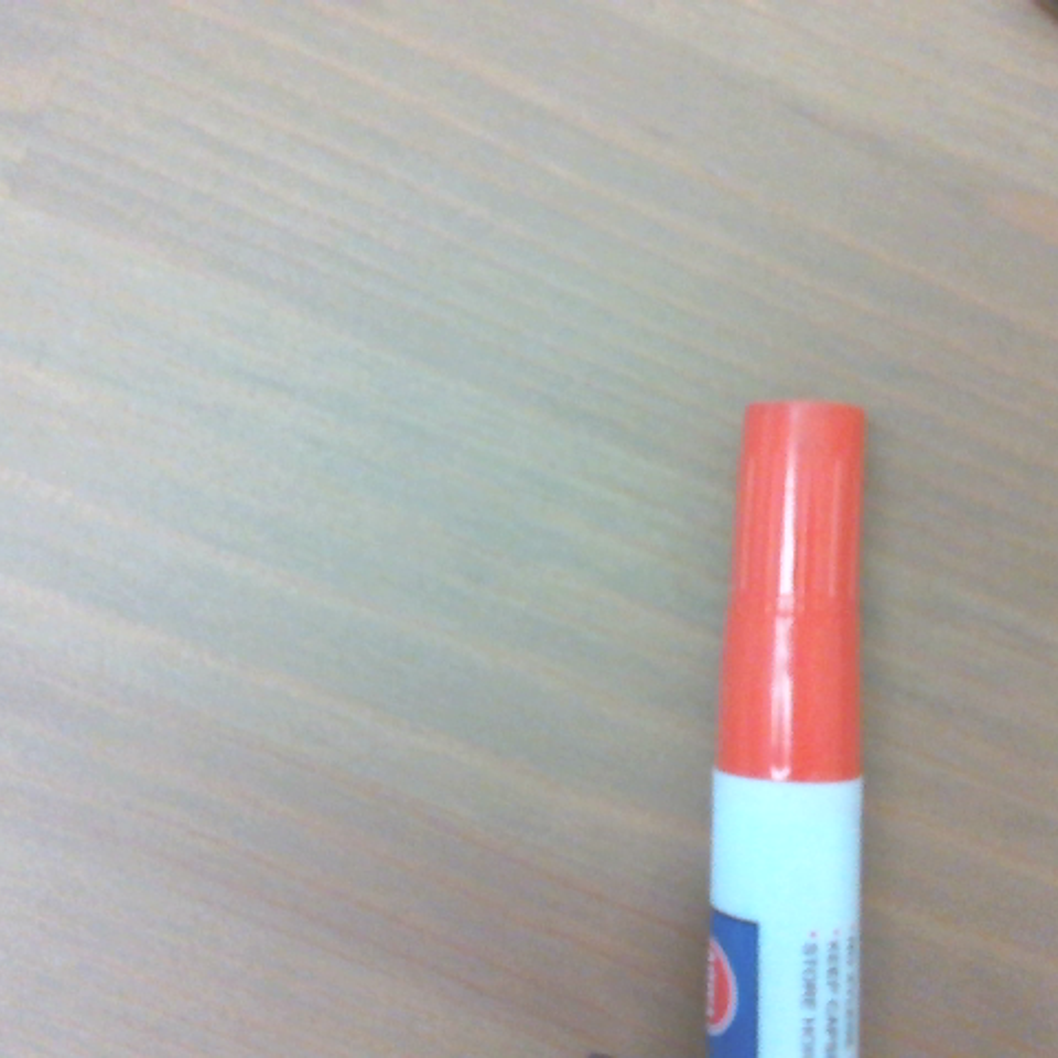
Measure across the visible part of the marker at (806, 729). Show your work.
Real span ≈ 1.4 cm
Edges: (720, 729), (859, 730)
Span in pixels = √((859 − 720)² + (730 − 729)²) = 139 px
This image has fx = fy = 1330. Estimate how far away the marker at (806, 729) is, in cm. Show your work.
Distance = focal length × real span / span in pixels = 1330 × 1.4 / 139 = 13.4 cm
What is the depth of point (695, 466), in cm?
15.1
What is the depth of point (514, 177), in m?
0.150
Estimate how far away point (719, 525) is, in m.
0.151
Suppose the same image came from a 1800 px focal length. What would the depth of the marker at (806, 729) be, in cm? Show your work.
Distance = focal length × real span / span in pixels = 1800 × 1.4 / 139 = 18.1 cm
